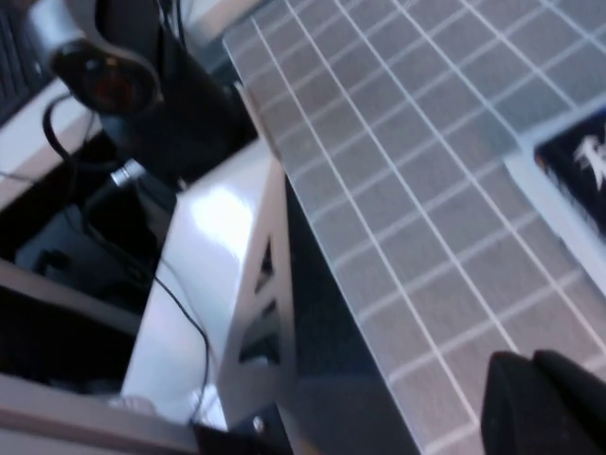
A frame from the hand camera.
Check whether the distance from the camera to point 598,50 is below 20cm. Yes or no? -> No.
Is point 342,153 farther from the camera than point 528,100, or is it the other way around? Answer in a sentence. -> Checking point 342,153 against point 528,100, the farther from the camera turns out to be point 342,153.
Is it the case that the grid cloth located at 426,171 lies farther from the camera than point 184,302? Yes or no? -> No.
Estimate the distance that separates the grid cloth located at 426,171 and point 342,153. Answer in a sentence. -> Taking depth into account, the grid cloth located at 426,171 and point 342,153 are 7cm apart.
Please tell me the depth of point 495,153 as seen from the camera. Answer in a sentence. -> The distance from the camera to point 495,153 comes out to 37cm.
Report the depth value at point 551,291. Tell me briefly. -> The z-distance from the camera to point 551,291 is 32cm.
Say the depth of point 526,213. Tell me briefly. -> From the lens, point 526,213 is about 35cm away.
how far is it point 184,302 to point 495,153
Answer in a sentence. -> The vector from point 184,302 to point 495,153 has a length of 26cm.
